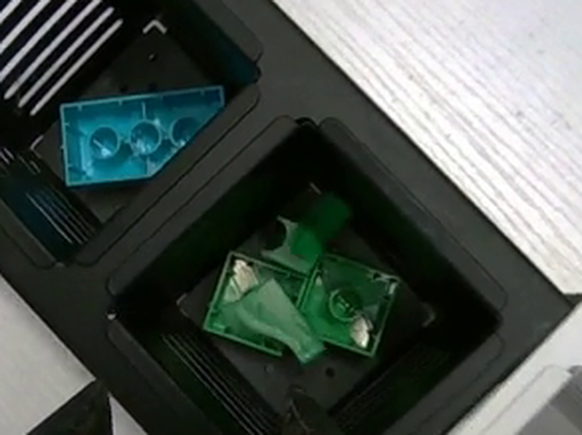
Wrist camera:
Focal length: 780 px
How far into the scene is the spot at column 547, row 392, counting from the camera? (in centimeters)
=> 20.3 centimeters
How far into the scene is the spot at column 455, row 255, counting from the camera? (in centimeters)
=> 20.7 centimeters
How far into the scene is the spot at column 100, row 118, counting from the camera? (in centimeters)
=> 30.5 centimeters
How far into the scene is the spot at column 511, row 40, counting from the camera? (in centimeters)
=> 34.6 centimeters
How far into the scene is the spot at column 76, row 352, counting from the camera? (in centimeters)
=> 20.9 centimeters
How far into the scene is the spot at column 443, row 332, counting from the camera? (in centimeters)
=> 26.2 centimeters
